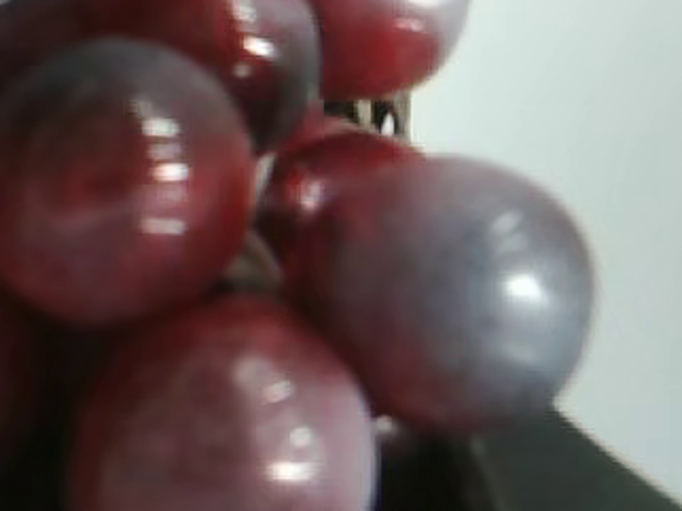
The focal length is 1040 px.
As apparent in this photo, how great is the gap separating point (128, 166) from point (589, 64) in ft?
1.043

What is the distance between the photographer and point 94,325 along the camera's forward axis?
0.246 feet

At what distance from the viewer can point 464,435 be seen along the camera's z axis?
81mm

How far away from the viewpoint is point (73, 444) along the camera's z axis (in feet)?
0.245

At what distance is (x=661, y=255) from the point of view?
0.373 meters

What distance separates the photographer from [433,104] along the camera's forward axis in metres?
0.369

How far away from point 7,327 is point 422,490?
0.036 metres

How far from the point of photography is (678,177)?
0.368 meters

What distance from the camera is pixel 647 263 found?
0.374m

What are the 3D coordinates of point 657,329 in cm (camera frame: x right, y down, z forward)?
(10.9, 2.5, 37.8)

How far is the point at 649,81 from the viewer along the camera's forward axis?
36.4cm

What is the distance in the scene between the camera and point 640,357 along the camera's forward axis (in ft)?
1.250

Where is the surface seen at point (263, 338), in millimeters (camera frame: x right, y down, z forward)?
(-5, 6, 73)

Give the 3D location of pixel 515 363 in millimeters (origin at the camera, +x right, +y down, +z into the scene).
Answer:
(12, 7, 74)

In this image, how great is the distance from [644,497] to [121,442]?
0.037 metres

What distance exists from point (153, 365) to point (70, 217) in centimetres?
1.2
